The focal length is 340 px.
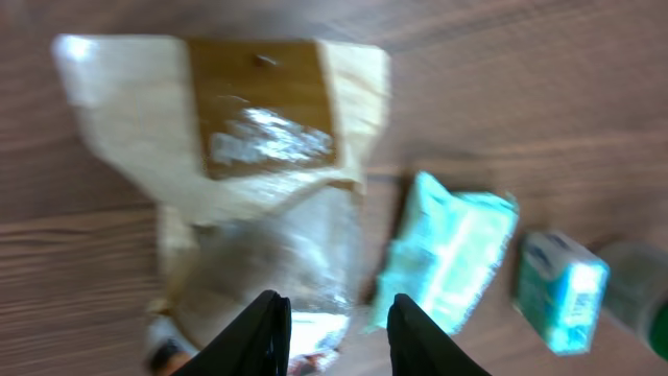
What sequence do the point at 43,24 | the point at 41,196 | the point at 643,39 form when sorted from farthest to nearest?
the point at 643,39 > the point at 41,196 > the point at 43,24

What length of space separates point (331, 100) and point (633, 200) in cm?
25.8

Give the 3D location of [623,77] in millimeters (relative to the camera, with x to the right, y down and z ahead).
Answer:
(200, -77, 232)

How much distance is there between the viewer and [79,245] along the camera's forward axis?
206 millimetres

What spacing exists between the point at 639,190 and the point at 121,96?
372mm

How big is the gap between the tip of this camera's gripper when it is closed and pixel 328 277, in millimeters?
112

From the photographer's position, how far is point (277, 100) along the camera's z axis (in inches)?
7.31

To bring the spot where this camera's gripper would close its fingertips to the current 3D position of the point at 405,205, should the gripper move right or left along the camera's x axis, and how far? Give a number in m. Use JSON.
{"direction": "right", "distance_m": 0.050}

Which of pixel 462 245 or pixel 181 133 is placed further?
pixel 462 245

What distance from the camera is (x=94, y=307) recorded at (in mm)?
220

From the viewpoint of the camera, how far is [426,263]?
21.7cm

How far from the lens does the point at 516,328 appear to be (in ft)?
0.957

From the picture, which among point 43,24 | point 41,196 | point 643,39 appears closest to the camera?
point 43,24

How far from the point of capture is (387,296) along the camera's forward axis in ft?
0.776

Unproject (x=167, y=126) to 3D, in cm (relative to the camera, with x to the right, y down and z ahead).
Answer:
(-9.5, -3.5, 19.2)

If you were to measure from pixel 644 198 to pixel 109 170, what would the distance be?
388mm

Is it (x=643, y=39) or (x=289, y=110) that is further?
(x=643, y=39)

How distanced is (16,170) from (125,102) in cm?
7.2

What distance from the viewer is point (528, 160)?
241 mm

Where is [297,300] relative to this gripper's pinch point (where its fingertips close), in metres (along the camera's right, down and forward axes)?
(-0.021, 0.032, 0.106)

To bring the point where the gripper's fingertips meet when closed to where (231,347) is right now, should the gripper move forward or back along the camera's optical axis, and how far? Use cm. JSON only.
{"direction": "back", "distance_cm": 3.2}

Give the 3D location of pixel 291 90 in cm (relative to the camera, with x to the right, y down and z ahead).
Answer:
(-2.4, -5.4, 18.7)

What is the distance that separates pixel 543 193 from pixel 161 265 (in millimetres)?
274

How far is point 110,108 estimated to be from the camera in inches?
7.29

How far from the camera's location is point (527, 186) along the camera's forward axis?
24.7 cm

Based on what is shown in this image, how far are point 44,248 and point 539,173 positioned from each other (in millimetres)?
331

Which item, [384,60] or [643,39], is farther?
[643,39]
